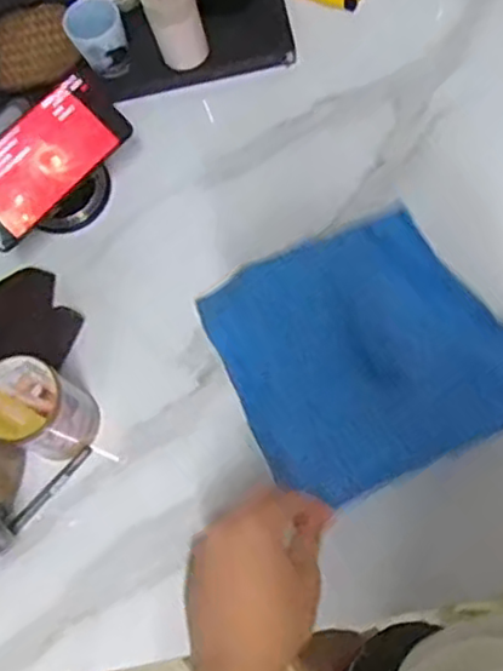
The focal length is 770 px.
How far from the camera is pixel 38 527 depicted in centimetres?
68.7

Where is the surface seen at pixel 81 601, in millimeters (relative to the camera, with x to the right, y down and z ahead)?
(-143, 224, 674)

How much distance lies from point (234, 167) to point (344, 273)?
0.198 m

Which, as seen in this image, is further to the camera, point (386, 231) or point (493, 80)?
point (493, 80)

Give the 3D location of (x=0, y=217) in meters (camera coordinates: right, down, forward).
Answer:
(-0.221, -0.105, 0.694)

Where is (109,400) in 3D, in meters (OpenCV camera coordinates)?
(-0.128, 0.058, 0.715)

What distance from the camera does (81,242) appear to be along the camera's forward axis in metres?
0.761

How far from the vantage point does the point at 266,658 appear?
0.415m

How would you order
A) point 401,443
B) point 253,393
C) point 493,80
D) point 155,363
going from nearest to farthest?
point 401,443 → point 253,393 → point 155,363 → point 493,80

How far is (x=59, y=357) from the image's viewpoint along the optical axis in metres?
0.719

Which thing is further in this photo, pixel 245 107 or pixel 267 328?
pixel 245 107

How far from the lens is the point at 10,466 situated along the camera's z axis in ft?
2.279

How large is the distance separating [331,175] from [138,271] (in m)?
0.211

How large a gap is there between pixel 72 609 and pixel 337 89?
54.3 cm

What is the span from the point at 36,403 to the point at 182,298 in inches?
7.39

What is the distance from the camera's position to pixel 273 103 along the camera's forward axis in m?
0.780

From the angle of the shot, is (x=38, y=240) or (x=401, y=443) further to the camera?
(x=38, y=240)

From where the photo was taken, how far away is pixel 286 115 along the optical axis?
77.6 centimetres

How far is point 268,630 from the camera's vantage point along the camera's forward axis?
42.2 centimetres

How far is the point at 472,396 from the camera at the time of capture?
0.563 meters

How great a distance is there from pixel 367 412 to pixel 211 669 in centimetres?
23.5

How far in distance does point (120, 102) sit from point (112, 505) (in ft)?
1.303

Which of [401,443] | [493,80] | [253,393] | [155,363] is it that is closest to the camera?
[401,443]
